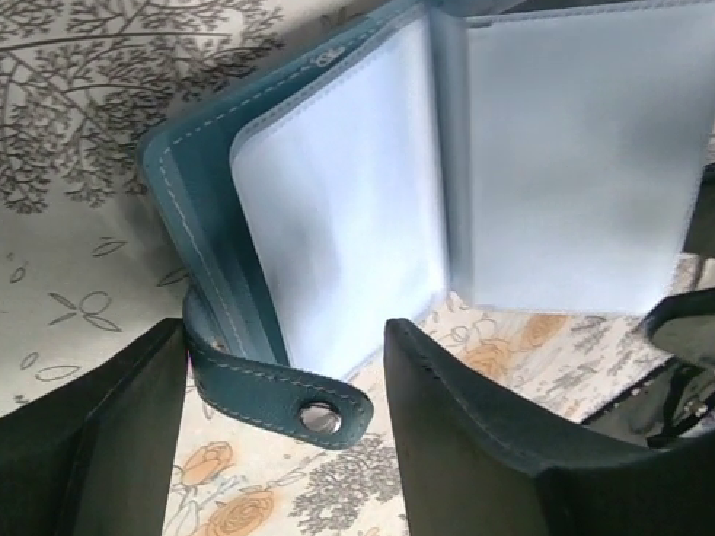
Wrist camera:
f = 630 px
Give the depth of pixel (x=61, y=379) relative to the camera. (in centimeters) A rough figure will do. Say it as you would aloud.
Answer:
Fifteen centimetres
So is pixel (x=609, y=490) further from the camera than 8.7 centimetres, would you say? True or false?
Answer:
False
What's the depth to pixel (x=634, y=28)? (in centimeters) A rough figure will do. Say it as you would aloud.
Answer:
Thirteen centimetres
